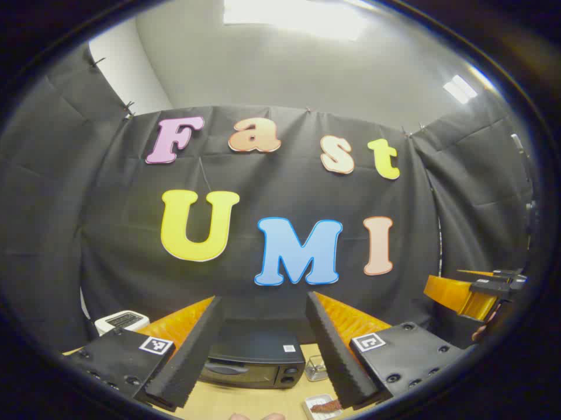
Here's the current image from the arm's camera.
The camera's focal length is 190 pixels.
The 3D distance between the spot at pixel x=294, y=87 and the spot at pixel x=292, y=84 comes to 51 mm.
As for the spot at pixel x=391, y=146 and the spot at pixel x=141, y=152, the farther away is the spot at pixel x=391, y=146.
Looking through the camera, the spot at pixel x=180, y=287 is about 631 mm away.
